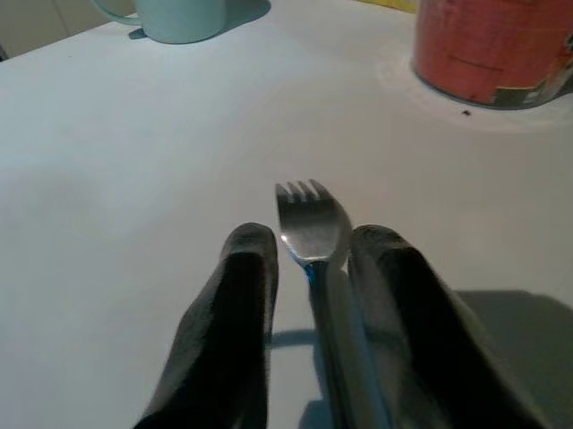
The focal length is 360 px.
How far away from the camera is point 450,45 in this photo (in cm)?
19.7

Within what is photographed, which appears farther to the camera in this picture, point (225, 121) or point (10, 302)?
point (225, 121)

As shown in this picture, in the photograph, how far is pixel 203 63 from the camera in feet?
0.902

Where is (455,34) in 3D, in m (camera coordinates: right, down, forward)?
(0.088, -0.093, 0.191)

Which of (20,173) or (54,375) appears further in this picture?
(20,173)

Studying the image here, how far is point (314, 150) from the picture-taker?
0.203 metres

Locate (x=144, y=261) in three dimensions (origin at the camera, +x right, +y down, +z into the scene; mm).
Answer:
(-63, 22, 158)

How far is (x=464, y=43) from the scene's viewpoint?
0.626 feet

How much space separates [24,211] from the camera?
18.0 centimetres

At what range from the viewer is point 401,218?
0.169m

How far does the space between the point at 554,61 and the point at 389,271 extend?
0.181m

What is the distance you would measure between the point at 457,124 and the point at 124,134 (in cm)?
20.1

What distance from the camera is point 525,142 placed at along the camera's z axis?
0.204 m

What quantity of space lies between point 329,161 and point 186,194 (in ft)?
0.254

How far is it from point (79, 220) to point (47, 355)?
0.066 m

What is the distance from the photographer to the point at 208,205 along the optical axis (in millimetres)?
178

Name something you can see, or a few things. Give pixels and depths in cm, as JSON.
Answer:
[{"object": "fork", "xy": [311, 210], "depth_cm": 16.6}]

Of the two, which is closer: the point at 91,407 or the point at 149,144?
the point at 91,407
